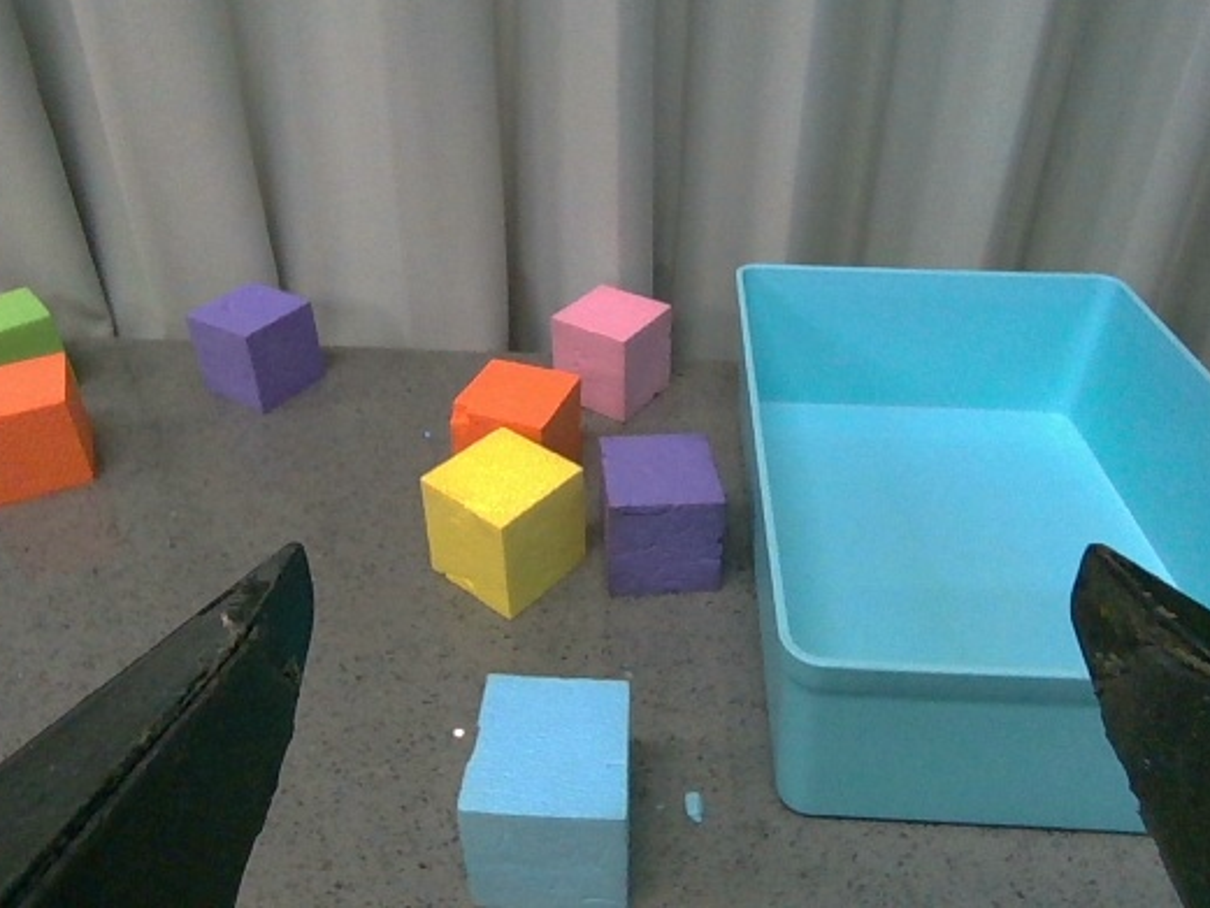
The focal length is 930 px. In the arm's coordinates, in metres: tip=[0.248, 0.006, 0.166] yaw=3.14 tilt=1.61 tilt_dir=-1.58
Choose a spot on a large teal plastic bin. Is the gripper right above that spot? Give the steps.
Large teal plastic bin: pixel (944, 748)
Going straight down, the gripper lands: below the picture
Offset right in the picture ≈ 0.112 m
Offset up in the picture ≈ 0.151 m
Picture right, in the arm's axes = (cos(yaw), sin(yaw)) = (cos(3.14), sin(3.14)) = (-1.000, 0.002)
Picture up, in the arm's axes = (-sin(yaw), cos(yaw)) = (-0.002, -1.000)
Move = offset right × picture right + offset up × picture up = 0.112 × (-1.000, 0.002) + 0.151 × (-0.002, -1.000) = (-0.112, -0.151) m
New position = tip + move = (0.248, 0.006) + (-0.112, -0.151) = (0.136, -0.145) m
Length of the move = √((-0.112)² + (-0.151)²) = 0.188 m
Lined up (within 0.02 m)? 0.188 ≥ 0.02, so no
